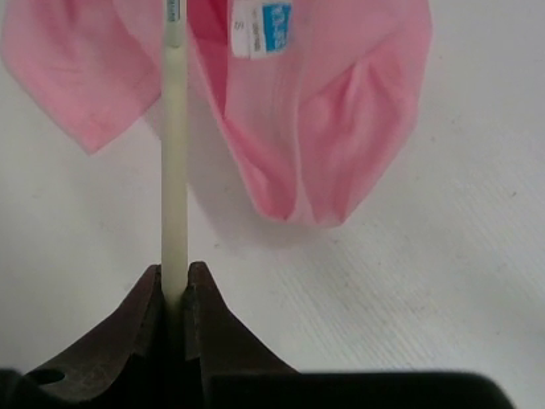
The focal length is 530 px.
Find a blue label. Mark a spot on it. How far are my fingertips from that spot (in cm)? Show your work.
Where the fingertips would meet: at (180, 275), depth ≈ 14.9 cm
Blue label: at (277, 12), depth ≈ 22.6 cm
Ahead = object depth − fingertip depth = 22.6 − 14.9 = 7.7 cm
Right of the fingertips ≈ 3.9 cm
Down from the fingertips ≈ -10.4 cm
Straight-line distance = √(ahead² + right² + down²) = √(7.7² + 3.9² + (-10.4)²) = 13.5 cm
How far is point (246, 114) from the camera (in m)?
0.25
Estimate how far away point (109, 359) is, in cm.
8.2
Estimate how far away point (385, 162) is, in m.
0.30
